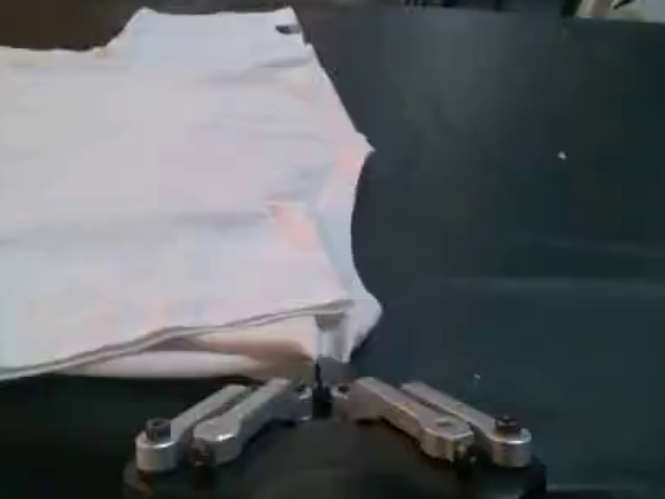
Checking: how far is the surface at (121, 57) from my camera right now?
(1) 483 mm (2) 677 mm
(1) 483 mm
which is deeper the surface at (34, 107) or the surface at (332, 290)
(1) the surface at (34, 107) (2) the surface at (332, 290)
(1) the surface at (34, 107)
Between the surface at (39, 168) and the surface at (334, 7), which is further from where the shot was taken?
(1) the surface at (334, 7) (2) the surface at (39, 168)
(1) the surface at (334, 7)
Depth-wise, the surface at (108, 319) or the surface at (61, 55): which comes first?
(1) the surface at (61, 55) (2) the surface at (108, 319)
(2) the surface at (108, 319)
